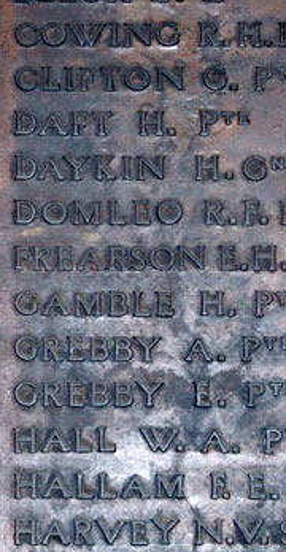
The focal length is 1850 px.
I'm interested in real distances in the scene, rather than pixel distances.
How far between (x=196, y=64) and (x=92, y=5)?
11.5 inches

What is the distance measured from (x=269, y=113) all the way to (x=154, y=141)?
29 cm

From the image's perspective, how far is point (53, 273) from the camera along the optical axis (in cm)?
444

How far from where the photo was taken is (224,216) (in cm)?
444

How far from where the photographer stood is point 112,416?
4.39m

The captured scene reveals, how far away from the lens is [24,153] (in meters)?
4.46

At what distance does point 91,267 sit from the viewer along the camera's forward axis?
4433mm

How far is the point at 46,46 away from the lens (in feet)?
14.8

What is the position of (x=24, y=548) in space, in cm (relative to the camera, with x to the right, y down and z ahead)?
(-28, 64, 436)

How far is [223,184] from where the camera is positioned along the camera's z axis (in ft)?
14.6

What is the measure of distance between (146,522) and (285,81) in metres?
1.11

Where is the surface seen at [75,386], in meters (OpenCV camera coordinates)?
(-0.16, 0.26, 4.40)

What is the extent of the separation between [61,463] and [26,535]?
0.61 feet

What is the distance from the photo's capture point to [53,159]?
14.6ft

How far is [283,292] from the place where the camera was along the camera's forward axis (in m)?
4.40

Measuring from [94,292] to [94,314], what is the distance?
0.05 meters

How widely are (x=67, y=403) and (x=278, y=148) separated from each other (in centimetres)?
80

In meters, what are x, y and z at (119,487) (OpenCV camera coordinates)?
(-0.05, 0.50, 4.37)
